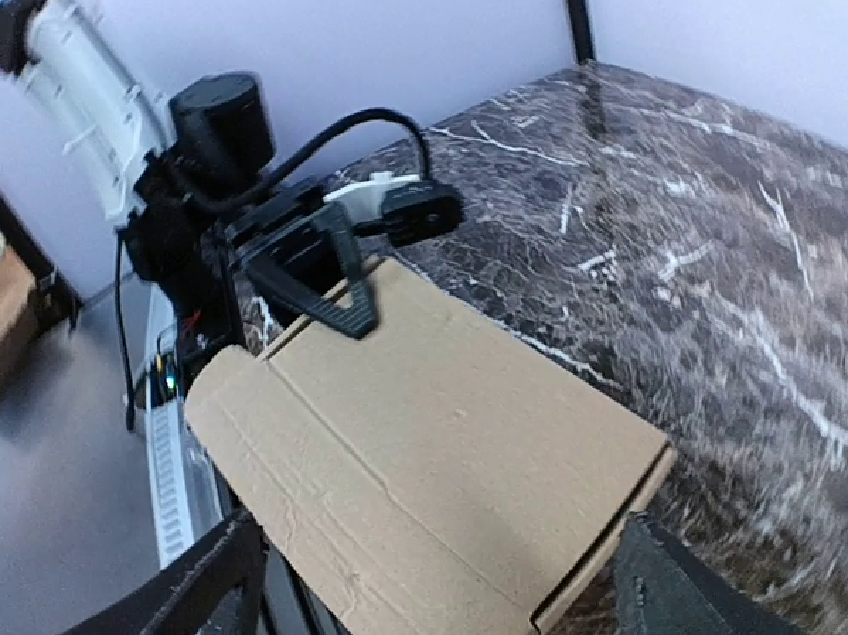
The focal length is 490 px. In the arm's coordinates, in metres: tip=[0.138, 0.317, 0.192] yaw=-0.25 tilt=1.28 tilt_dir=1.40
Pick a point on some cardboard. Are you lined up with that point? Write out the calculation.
Cardboard: pixel (442, 480)
Spot straight below the gripper: (506, 607)
Offset right in the picture ≈ -0.020 m
Offset up in the picture ≈ 0.052 m
Picture right, in the arm's axes = (cos(yaw), sin(yaw)) = (cos(-0.25), sin(-0.25)) = (0.969, -0.247)
Picture up, in the arm's axes = (-sin(yaw), cos(yaw)) = (0.247, 0.969)
Move = offset right × picture right + offset up × picture up = -0.020 × (0.969, -0.247) + 0.052 × (0.247, 0.969) = (-0.007, 0.055) m
Target = tip + move = (0.138, 0.317) + (-0.007, 0.055) = (0.131, 0.372) m
Distance to move = √((-0.007)² + 0.055²) = 0.055 m
Lined up (within 0.02 m)? 0.055 ≥ 0.02, so no
